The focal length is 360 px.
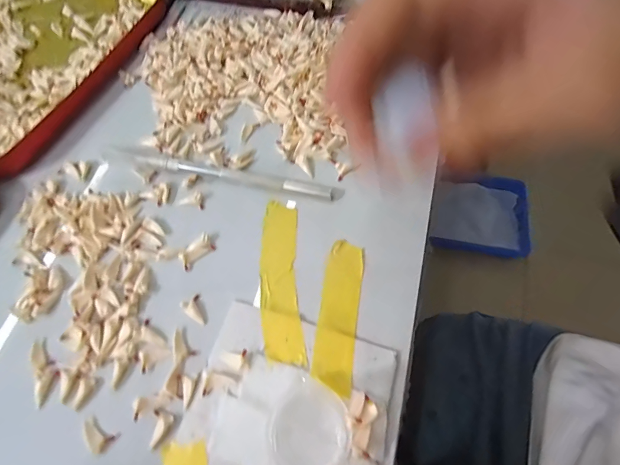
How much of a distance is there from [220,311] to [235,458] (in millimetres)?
68

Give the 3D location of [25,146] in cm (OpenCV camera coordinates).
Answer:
(-18.5, -5.6, 23.3)

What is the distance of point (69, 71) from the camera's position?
0.264m

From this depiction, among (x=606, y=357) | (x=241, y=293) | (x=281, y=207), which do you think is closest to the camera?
(x=241, y=293)

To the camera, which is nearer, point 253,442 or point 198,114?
point 253,442

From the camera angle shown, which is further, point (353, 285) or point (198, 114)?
point (198, 114)

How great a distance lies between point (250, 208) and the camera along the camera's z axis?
22.0cm

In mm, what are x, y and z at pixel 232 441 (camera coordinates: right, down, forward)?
(-35, 94, 162)

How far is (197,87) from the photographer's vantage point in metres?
0.254

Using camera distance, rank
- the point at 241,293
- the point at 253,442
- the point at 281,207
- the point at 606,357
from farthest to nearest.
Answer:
the point at 606,357, the point at 281,207, the point at 241,293, the point at 253,442

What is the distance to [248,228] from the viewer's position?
8.46 inches

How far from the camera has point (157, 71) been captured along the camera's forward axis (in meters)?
0.260

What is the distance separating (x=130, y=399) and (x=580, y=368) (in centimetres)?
32.9

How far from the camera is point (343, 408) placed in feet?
0.545

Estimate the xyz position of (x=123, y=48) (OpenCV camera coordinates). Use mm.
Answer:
(-139, -137, 267)

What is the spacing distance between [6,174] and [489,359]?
401 mm

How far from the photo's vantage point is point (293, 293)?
19.5 centimetres

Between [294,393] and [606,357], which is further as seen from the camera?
[606,357]

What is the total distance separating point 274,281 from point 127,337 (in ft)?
0.258

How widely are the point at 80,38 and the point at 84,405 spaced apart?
270 mm

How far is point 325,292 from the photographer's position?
7.65 inches

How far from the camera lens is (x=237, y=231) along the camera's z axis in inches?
8.43
